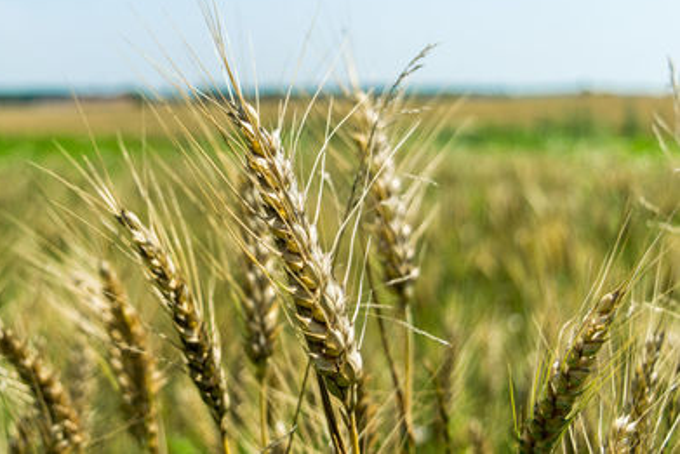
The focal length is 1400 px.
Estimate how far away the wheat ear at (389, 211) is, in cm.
58.0
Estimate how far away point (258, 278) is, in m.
0.577
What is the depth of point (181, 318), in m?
0.503
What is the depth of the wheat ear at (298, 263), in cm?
45.2
